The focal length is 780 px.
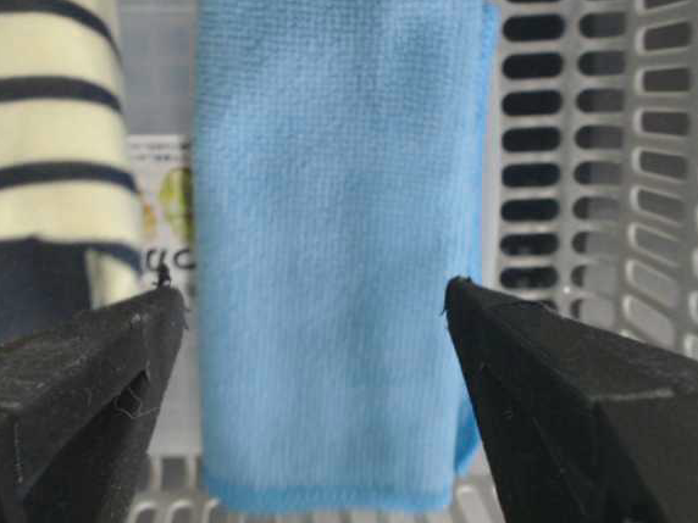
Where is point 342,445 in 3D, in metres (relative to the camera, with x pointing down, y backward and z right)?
(0.049, -0.205, -0.002)

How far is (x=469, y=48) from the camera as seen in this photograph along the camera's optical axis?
0.605 ft

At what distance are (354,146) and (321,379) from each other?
61 mm

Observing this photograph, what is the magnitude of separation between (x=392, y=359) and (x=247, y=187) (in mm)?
57

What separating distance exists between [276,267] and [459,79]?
0.210ft

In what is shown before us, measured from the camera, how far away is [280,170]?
0.191 metres

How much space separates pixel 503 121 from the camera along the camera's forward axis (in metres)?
0.287

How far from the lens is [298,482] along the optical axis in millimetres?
206

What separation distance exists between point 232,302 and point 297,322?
1.7 centimetres

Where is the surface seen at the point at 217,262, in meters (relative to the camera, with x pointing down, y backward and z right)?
(0.000, -0.198, -0.033)

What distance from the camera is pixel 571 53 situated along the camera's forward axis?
0.283 meters

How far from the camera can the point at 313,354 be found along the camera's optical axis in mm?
202

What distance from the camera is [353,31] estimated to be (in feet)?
0.602

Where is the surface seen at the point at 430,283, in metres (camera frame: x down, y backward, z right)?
(0.005, -0.192, 0.020)

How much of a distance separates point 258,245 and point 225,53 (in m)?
0.048

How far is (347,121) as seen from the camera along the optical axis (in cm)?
18.8

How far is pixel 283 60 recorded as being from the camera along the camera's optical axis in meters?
0.185
